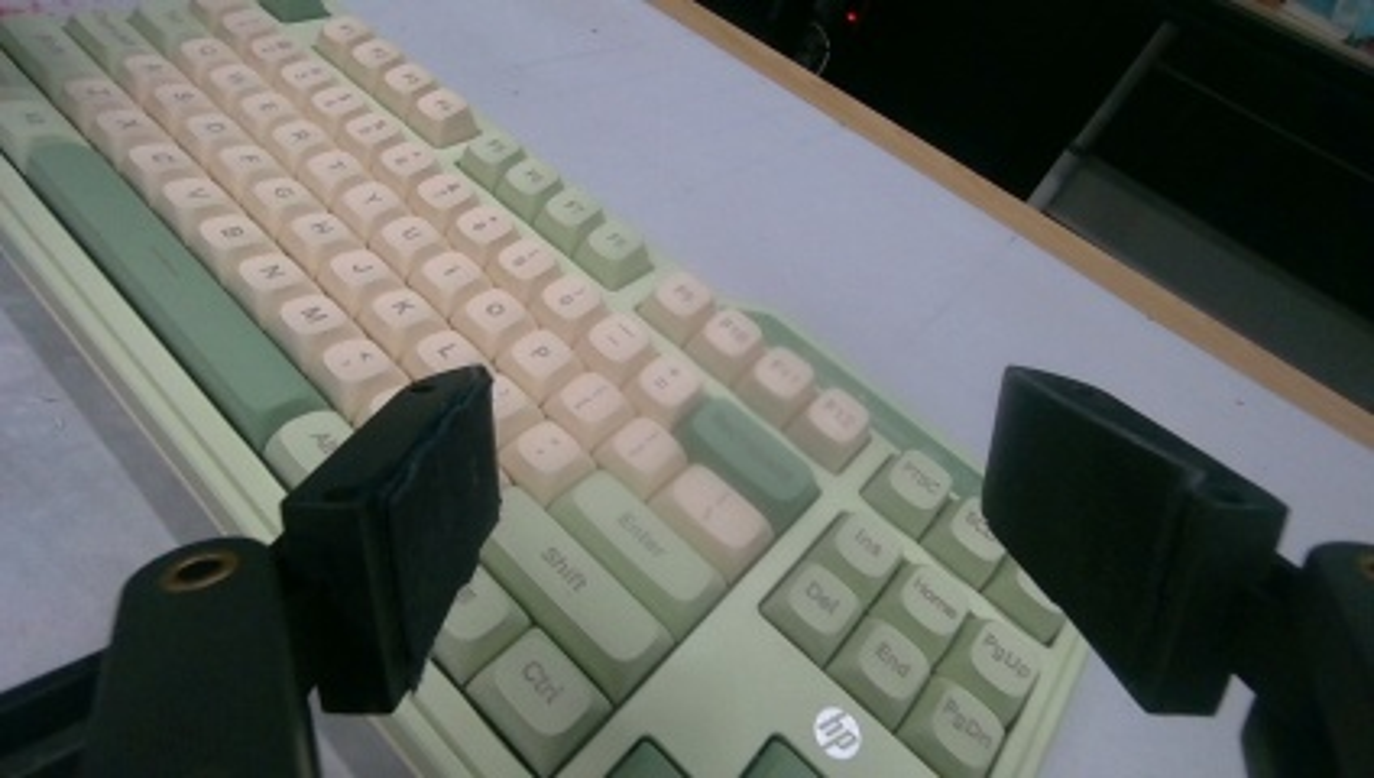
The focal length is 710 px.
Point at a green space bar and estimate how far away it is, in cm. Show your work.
Position in the image: (254, 384)
Edges: (141, 312), (197, 263)
Size in pixels = √((197 − 141)² + (312 − 263)²) = 74 px
True size ≈ 1.7 cm
Distance = focal length × true size ÷ size in pixels = 710 × 1.7 ÷ 74 = 16.3 cm
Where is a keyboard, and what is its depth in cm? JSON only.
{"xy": [750, 607], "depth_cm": 15.9}
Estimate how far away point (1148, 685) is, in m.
0.07
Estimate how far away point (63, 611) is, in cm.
14.3
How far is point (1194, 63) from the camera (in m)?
1.28
